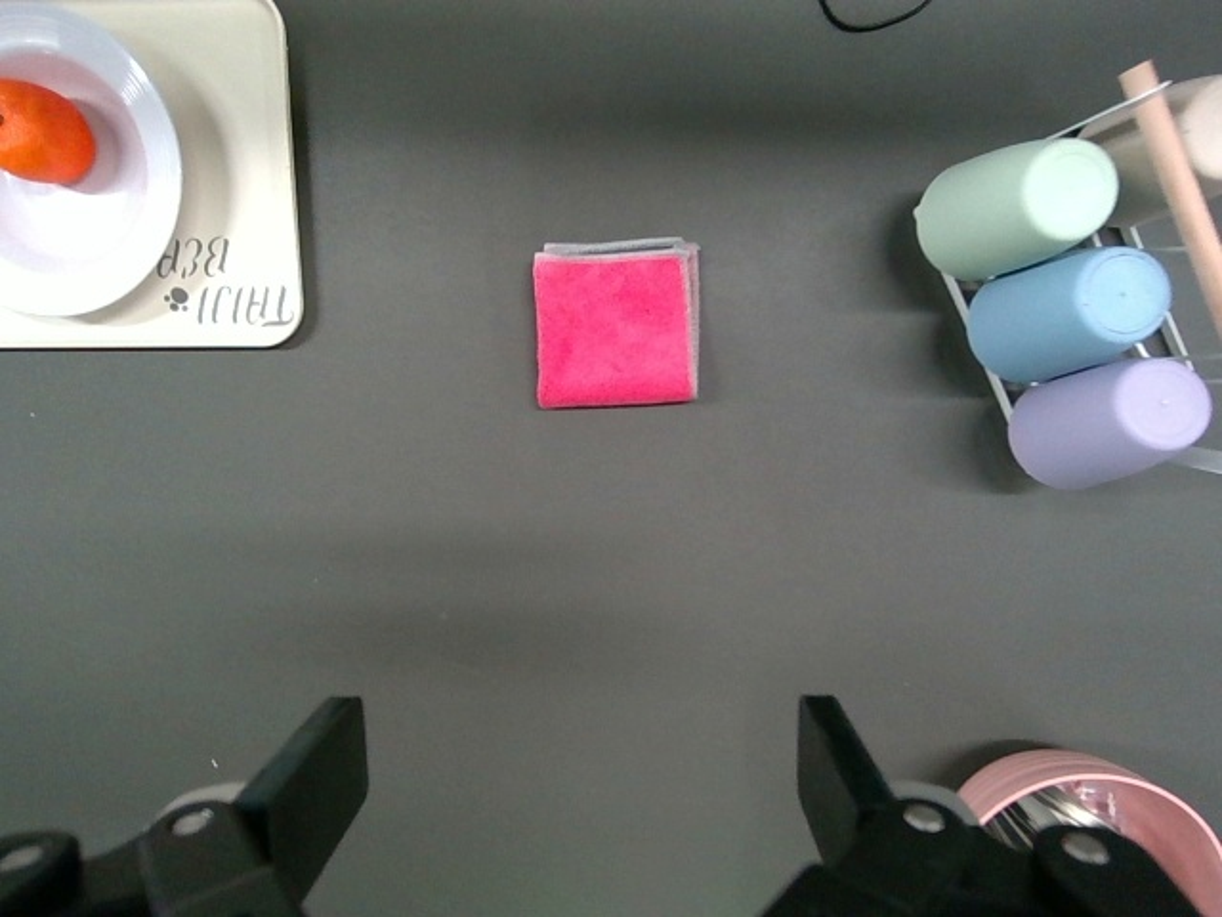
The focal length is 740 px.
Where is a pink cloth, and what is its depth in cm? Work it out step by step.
Location: (617, 304)
Edges: (615, 243), (620, 403)
Apparent size = sqrt((620 - 615)**2 + (403 - 243)**2) = 160 px
Actual size ~ 11.9 cm
Distance = focal length * actual size / apparent size = 740 * 11.9 / 160 = 55.0 cm
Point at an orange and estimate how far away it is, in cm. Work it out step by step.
Location: (48, 144)
Edges: (47, 88), (47, 182)
Apparent size = 182 - 88 = 94 px
Actual size ~ 6.4 cm
Distance = focal length * actual size / apparent size = 740 * 6.4 / 94 = 50.4 cm
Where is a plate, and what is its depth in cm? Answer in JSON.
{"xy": [83, 243], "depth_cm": 58.5}
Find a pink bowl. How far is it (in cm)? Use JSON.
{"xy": [1156, 820], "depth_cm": 53.8}
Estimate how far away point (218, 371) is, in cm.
59.7
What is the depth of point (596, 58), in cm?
53.9
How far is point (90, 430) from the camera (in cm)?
61.4
